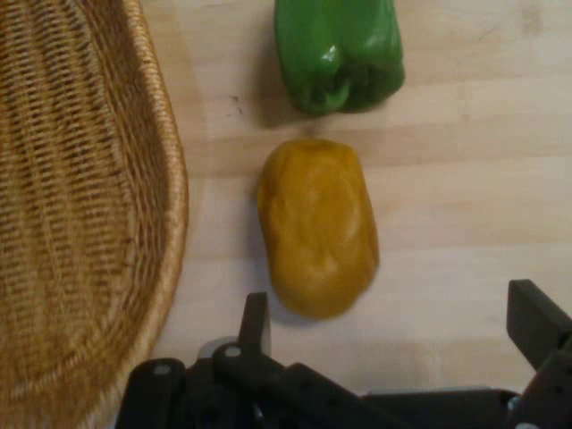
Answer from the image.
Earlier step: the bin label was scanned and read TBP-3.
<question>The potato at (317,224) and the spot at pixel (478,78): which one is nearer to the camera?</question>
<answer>The potato at (317,224), by the look of it.</answer>
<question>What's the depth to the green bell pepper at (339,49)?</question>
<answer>Depth: 10.7 inches.</answer>
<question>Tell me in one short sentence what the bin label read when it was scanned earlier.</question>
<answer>The bin label read TBP-3.</answer>
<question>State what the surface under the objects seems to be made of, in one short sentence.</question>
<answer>It seems to be made of light-colored wood.</answer>
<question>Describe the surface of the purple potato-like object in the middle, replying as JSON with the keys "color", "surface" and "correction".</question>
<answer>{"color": "yellowish brown", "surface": "mostly smooth", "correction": "The object is yellowish brown, not purple."}</answer>
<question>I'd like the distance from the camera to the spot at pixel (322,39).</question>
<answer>That's 10.7 inches.</answer>
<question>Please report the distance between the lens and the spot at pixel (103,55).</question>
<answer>12.8 inches or so.</answer>
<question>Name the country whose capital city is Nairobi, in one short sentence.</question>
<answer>Nairobi is the capital of Kenya.</answer>
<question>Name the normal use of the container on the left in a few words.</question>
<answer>Holding or carrying items</answer>
